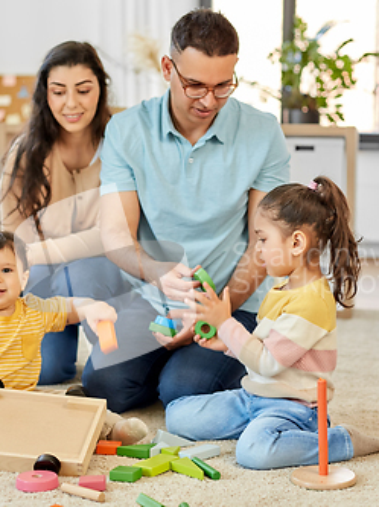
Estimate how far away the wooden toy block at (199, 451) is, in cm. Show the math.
Edges: (179, 456), (220, 448)
True size: about 7.9 cm
Size in the image = sqrt((220 - 179)^2 + (456 - 448)^2) = 42 px
Focal length: about 1740 px
Depth = focal length * true size / size in the image = 1740 * 7.9 / 42 = 327.3 cm
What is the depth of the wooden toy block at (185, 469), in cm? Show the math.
Edges: (170, 462), (203, 473)
True size: about 6.6 cm
Size in the image = sqrt((203 - 170)^2 + (473 - 462)^2) = 35 px
Depth = focal length * true size / size in the image = 1740 * 6.6 / 35 = 328.1 cm
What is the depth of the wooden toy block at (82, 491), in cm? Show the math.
Edges: (60, 486), (105, 498)
True size: about 8.2 cm
Size in the image = sqrt((105 - 60)^2 + (498 - 486)^2) = 47 px
Depth = focal length * true size / size in the image = 1740 * 8.2 / 47 = 303.6 cm
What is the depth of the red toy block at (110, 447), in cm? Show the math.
Edges: (96, 443), (121, 445)
True size: about 4.7 cm
Size in the image = sqrt((121 - 96)^2 + (445 - 443)^2) = 25 px
Depth = focal length * true size / size in the image = 1740 * 4.7 / 25 = 327.1 cm
